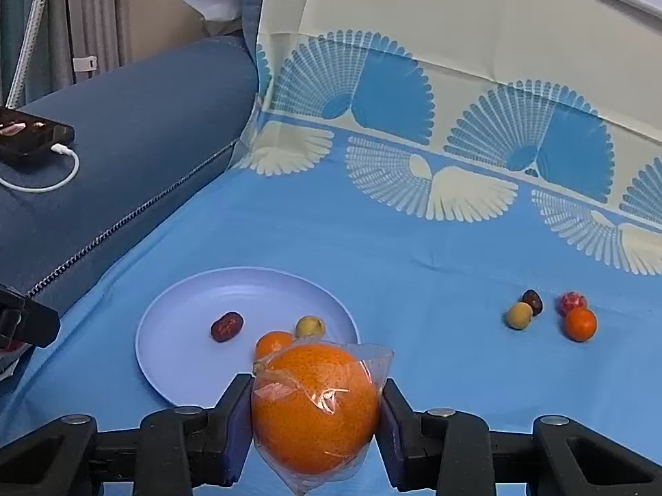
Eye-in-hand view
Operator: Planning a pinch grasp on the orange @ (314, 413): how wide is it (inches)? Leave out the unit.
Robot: 1.3
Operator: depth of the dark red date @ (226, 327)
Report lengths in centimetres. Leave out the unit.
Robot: 46.6
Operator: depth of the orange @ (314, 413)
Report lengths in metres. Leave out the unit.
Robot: 0.119
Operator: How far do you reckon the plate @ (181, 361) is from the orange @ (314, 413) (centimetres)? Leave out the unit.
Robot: 35.2
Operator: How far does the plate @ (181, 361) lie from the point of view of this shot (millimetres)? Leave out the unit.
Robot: 445
